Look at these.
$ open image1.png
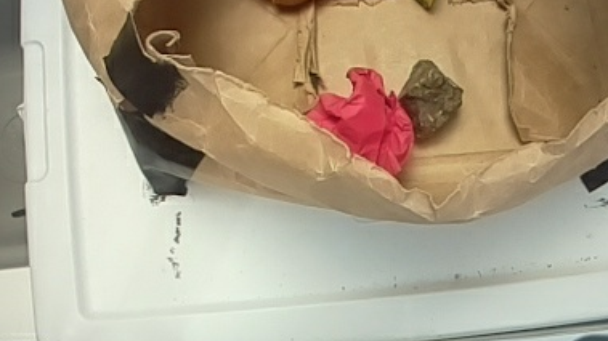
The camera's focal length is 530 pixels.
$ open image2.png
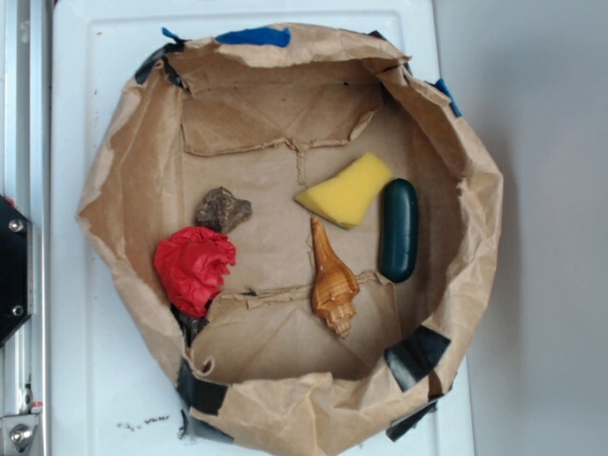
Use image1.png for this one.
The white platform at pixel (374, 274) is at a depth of 29 cm.
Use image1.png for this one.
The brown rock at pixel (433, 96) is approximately 3 cm in width.
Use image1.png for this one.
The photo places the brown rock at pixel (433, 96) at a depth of 26 cm.
